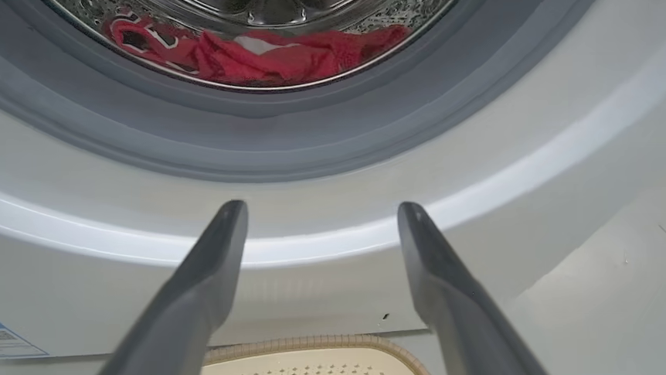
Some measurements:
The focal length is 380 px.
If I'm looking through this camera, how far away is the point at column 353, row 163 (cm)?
It's 22.7 centimetres away.

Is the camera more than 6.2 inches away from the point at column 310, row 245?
Yes

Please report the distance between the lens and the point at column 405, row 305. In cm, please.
Its depth is about 40.4 centimetres.

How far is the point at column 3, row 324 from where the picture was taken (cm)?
Depth: 30.5 centimetres.

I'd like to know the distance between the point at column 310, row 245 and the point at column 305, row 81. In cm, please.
~12.0 centimetres

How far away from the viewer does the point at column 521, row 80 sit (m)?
0.194 metres from the camera.

